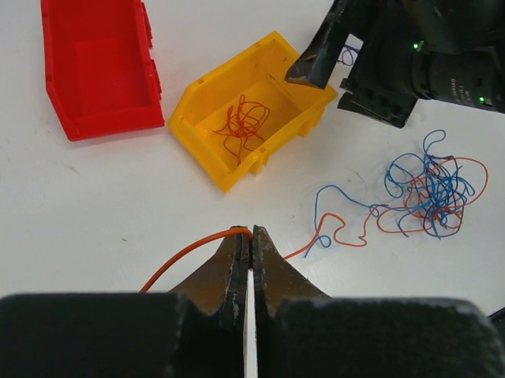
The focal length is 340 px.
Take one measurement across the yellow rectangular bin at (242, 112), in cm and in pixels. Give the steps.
Actual size ≈ 12.3 cm
Edge pixels: (219, 67), (280, 146)
Apparent size = √((280 - 219)² + (146 - 67)²) = 100 px
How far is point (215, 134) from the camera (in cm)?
47.0
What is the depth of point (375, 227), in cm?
45.5
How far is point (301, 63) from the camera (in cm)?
34.0
